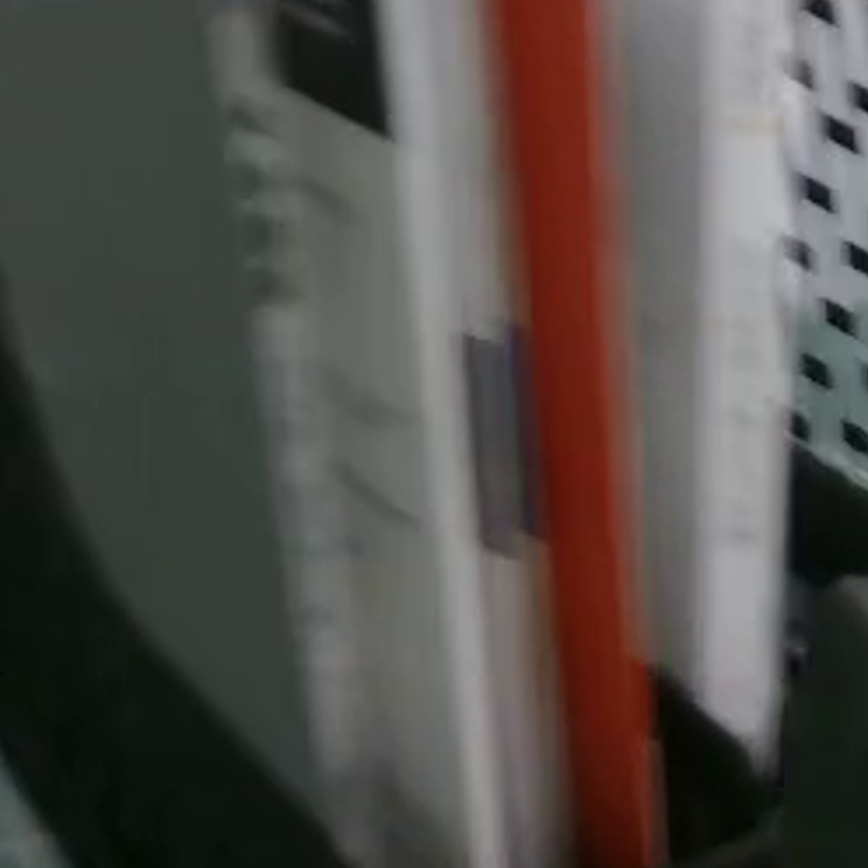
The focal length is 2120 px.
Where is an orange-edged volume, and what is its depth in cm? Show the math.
Location: (565, 243)
Opposite edges: (529, 314), (620, 306)
Apparent size = √((620 - 529)² + (314 - 306)²) = 91 px
Real size ≈ 1.4 cm
Distance = focal length × real size / apparent size = 2120 × 1.4 / 91 = 32.6 cm
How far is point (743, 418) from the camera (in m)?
0.387
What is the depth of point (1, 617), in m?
0.526
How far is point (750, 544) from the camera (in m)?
0.404
